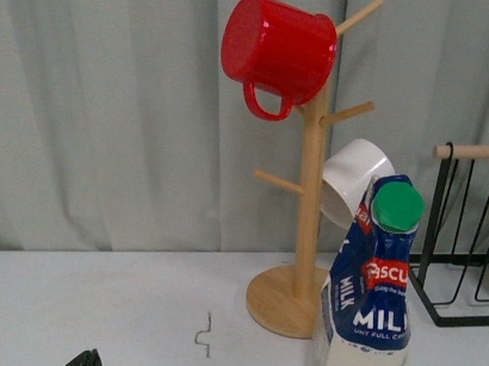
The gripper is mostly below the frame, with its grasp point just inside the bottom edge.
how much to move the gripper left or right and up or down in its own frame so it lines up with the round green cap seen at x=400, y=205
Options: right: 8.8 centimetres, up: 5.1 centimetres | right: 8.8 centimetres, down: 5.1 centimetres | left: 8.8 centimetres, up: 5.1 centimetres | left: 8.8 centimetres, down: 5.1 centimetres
right: 8.8 centimetres, down: 5.1 centimetres

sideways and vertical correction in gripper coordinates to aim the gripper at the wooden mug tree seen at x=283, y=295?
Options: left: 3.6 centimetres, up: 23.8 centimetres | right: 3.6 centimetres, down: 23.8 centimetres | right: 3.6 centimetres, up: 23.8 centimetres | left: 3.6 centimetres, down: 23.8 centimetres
right: 3.6 centimetres, down: 23.8 centimetres

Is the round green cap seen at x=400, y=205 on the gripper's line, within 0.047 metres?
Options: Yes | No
No

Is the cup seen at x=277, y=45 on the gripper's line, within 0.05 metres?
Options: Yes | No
Yes

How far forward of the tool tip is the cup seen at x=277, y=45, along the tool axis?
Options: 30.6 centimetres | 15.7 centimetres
30.6 centimetres

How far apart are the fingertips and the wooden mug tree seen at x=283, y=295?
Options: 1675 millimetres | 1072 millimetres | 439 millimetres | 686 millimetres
439 millimetres

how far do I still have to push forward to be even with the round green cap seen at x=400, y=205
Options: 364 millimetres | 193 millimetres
193 millimetres

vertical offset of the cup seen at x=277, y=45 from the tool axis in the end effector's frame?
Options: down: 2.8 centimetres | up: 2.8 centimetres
up: 2.8 centimetres

